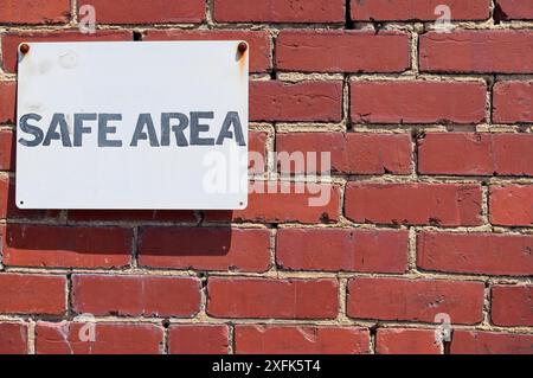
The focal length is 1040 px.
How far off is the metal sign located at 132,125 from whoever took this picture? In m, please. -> 1.57 meters
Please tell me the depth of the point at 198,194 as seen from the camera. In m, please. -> 1.57 meters
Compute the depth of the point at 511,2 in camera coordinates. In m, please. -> 1.54 meters
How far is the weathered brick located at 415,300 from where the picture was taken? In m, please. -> 1.56 meters
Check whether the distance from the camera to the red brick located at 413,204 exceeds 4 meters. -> no
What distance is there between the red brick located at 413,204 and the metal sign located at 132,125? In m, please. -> 0.44 meters
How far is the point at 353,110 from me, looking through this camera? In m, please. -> 1.56 meters
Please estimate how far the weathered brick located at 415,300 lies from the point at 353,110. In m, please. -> 0.30 meters
